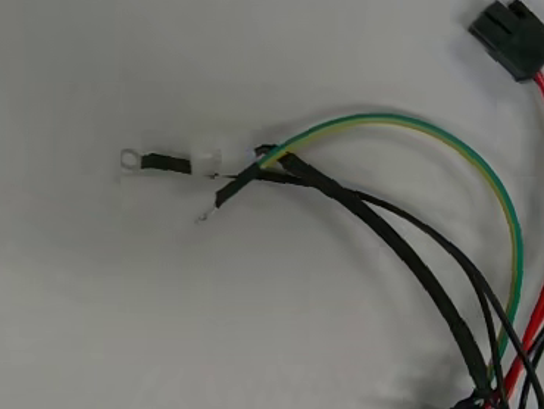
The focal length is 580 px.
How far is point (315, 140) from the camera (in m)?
0.20
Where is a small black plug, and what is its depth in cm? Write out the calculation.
Location: (513, 34)
Edges: (484, 9), (543, 64)
Size in pixels = √((543 − 484)² + (64 − 9)²) = 81 px
True size ≈ 2.6 cm
Distance from the camera = focal length × true size / size in pixels = 580 × 2.6 / 81 = 18.6 cm
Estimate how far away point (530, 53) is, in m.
0.19
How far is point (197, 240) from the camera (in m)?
0.21
